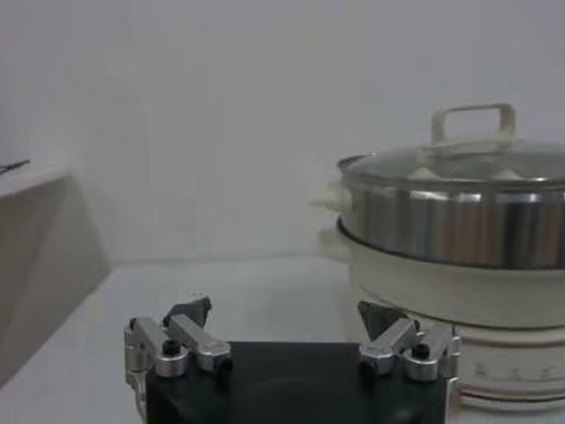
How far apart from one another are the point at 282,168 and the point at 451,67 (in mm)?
362

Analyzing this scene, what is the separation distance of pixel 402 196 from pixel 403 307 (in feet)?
0.372

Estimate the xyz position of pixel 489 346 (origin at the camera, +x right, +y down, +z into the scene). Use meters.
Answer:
(0.184, 0.119, 0.339)

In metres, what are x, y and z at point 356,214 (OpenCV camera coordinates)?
(0.079, 0.003, 0.410)

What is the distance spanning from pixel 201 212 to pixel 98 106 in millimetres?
276

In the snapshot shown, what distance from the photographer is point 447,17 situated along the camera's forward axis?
0.681 metres

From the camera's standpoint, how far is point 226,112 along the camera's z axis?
709mm

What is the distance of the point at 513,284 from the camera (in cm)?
31.9

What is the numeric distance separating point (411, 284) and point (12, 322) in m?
0.842

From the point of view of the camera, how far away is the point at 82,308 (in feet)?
1.967

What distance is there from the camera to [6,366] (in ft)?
2.670

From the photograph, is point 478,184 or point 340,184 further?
point 340,184

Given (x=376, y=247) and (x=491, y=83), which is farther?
(x=491, y=83)

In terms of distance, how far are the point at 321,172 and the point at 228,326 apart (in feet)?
1.167

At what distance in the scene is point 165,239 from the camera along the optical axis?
76.2cm

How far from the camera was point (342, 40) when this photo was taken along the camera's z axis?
2.257 feet

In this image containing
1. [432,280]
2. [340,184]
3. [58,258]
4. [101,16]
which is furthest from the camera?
[58,258]

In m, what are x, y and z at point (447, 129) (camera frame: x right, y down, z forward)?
(0.314, -0.157, 0.730)

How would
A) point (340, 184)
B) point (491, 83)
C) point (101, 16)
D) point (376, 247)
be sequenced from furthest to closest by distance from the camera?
1. point (491, 83)
2. point (101, 16)
3. point (340, 184)
4. point (376, 247)

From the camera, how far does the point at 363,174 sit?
1.272 feet

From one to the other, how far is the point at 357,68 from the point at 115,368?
62.0 cm

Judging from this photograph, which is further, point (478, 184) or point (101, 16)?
point (101, 16)

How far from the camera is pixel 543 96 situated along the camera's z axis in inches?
27.89
